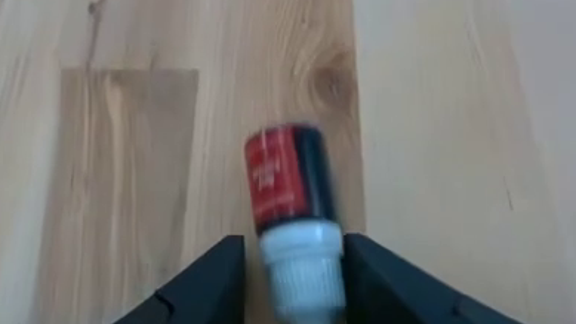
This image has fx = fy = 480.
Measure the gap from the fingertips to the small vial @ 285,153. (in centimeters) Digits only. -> 2.5
